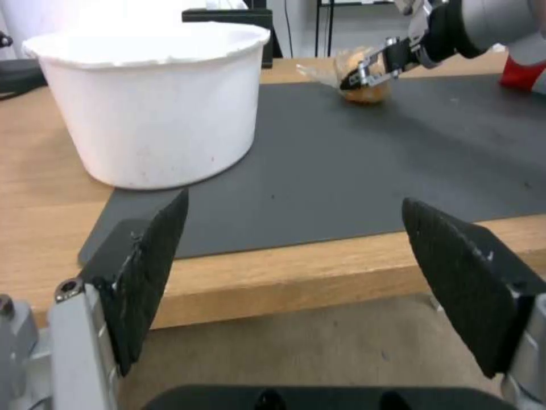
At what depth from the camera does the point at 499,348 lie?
78mm

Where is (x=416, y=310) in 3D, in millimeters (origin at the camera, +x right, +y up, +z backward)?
(611, -326, -1143)

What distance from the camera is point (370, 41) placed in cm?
286.1

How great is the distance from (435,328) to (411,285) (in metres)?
1.09

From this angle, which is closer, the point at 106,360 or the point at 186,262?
the point at 106,360

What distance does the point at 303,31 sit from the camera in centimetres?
278.5

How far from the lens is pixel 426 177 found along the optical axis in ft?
0.90

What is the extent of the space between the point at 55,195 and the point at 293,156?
239 millimetres

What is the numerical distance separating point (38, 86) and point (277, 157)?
1.742 feet

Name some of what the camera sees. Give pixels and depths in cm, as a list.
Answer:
- bag (371, 96): 42.9 cm

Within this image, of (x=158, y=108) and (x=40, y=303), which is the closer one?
(x=40, y=303)

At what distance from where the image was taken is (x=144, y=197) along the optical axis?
10.16 inches

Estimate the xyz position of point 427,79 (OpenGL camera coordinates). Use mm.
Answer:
(330, 199, -575)

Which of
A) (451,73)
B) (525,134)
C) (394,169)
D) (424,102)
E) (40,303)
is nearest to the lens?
(40,303)

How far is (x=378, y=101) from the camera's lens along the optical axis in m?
0.44

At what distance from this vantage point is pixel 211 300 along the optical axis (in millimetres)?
184

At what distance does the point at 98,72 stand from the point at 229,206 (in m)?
0.13

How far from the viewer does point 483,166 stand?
292mm
